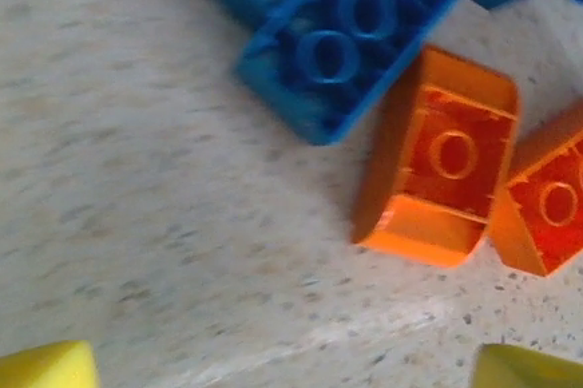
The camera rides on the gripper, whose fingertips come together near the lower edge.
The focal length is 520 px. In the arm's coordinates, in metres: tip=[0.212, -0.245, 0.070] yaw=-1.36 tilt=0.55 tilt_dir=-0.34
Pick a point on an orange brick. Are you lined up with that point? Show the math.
Orange brick: pixel (449, 118)
Where the gripper would land: (222, 296)
Gap right in the image ≈ 0.059 m
Gap up in the image ≈ 0.050 m
Image right, in the arm's axes = (cos(yaw), sin(yaw)) = (cos(-1.36), sin(-1.36)) = (0.209, -0.978)
Image up, in the arm's axes = (-sin(yaw), cos(yaw)) = (0.978, 0.209)
Move = gap right × image right + gap up × image up = 0.059 × (0.209, -0.978) + 0.050 × (0.978, 0.209) = (0.061, -0.047) m
Goal = tip + move = (0.212, -0.245) + (0.061, -0.047) = (0.273, -0.292) m
Length of the move = √(0.061² + (-0.047)²) = 0.077 m
Lined up (within 0.02 m)? 0.077 ≥ 0.02, so no
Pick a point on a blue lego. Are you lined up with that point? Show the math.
Blue lego: pixel (353, 19)
Where the gripper would land: (222, 296)
Gap right in the image ≈ 0.030 m
Gap up in the image ≈ 0.074 m
Image right, in the arm's axes = (cos(yaw), sin(yaw)) = (cos(-1.36), sin(-1.36)) = (0.209, -0.978)
Image up, in the arm's axes = (-sin(yaw), cos(yaw)) = (0.978, 0.209)
Move = gap right × image right + gap up × image up = 0.030 × (0.209, -0.978) + 0.074 × (0.978, 0.209) = (0.079, -0.014) m
Goal = tip + move = (0.212, -0.245) + (0.079, -0.014) = (0.291, -0.259) m
Length of the move = √(0.079² + (-0.014)²) = 0.080 m
Lined up (within 0.02 m)? 0.080 ≥ 0.02, so no
